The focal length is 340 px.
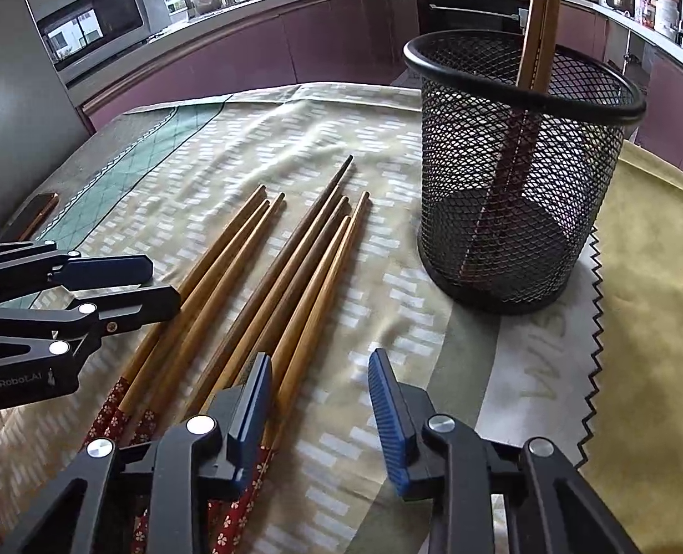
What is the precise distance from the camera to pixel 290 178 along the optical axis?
217 mm

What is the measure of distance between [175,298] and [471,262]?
0.434ft

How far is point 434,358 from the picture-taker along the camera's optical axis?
5.07 inches

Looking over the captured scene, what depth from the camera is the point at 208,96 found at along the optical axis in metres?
0.742

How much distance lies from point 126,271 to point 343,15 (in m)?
1.560

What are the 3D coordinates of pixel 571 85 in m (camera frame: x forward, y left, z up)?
(0.103, -0.099, 0.080)

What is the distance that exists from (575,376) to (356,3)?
1.771m

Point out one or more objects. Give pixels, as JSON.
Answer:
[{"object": "yellow cloth", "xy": [676, 294]}]

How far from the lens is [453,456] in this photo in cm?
6.6

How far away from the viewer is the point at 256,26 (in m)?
0.793

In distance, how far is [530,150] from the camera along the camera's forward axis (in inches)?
3.18

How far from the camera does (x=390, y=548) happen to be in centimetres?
8.6

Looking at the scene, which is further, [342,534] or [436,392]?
[436,392]

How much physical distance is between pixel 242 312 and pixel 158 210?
13.2 cm

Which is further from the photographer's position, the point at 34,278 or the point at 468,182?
the point at 34,278

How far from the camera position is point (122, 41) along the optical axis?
593 millimetres

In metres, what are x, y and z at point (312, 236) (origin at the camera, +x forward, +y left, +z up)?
(0.176, 0.015, 0.021)

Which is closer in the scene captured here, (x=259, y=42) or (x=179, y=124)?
(x=179, y=124)
